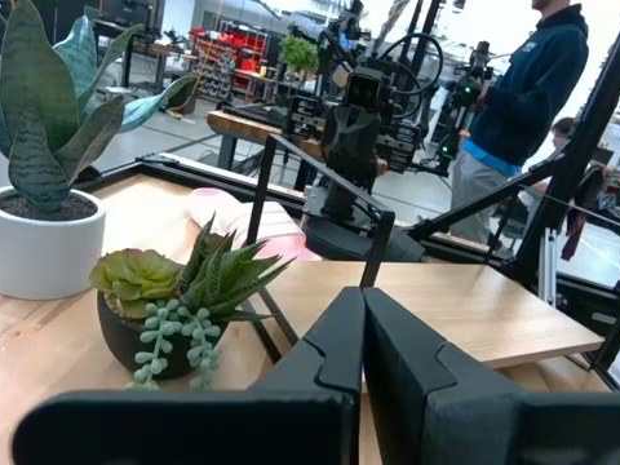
Between the spot at column 156, row 53 and the spot at column 571, row 333, the one more in the foreground is the spot at column 571, row 333.
The vector from the spot at column 4, row 98 to the spot at column 269, row 322 has a length of 0.29 m.
The real-world distance between the spot at column 571, row 154 and the spot at column 432, row 364 is approximately 0.77 m.
The spot at column 122, row 279 sits 0.31 m from the camera.
The spot at column 122, row 279 and the spot at column 156, row 53 are 4.20 m apart.
The spot at column 571, row 154 sits deeper in the scene than the spot at column 269, row 322, by 0.24 m.
